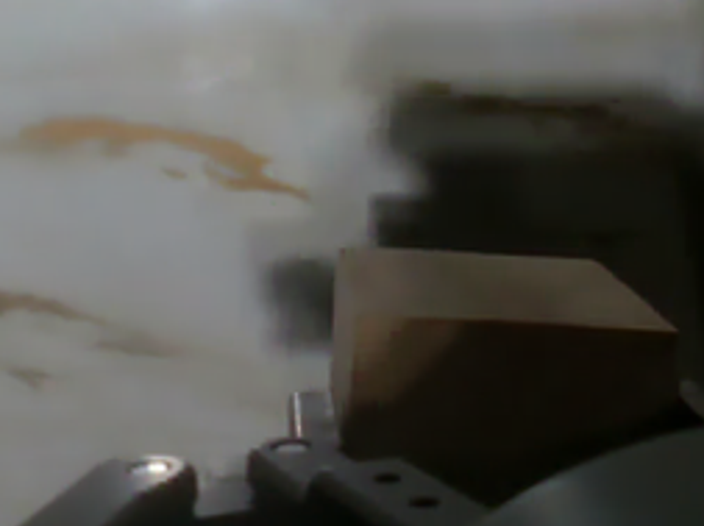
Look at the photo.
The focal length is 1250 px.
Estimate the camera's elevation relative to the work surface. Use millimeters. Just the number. 468
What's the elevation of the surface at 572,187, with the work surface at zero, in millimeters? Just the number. 0
